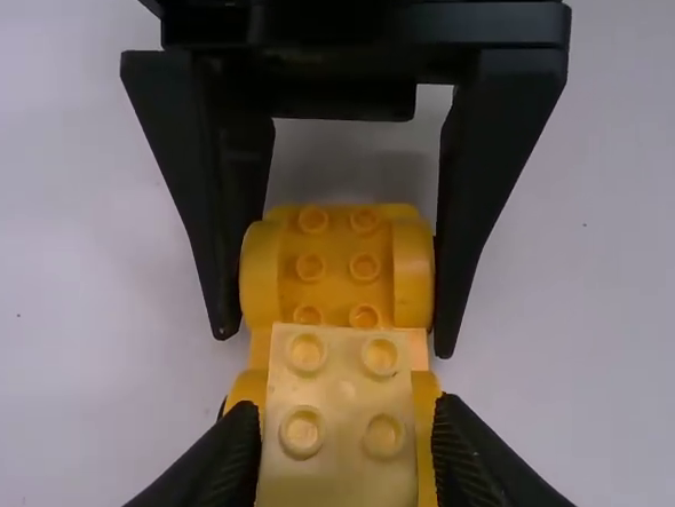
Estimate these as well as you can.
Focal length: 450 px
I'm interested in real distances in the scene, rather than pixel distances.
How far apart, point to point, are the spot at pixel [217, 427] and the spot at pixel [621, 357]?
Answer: 131 mm
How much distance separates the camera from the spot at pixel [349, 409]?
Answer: 91 mm
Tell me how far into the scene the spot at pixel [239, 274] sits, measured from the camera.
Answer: 125 mm
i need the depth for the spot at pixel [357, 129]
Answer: 186 mm
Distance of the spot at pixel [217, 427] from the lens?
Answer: 77 mm
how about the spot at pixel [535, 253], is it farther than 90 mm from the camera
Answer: Yes
